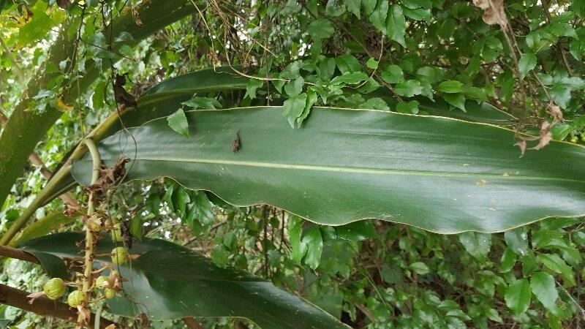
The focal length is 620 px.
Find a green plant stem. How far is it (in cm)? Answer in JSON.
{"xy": [88, 227], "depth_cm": 64.1}
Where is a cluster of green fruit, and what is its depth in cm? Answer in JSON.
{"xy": [99, 282], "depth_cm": 59.0}
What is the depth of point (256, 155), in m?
0.71
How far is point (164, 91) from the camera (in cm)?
88.5
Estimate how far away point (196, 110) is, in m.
0.78
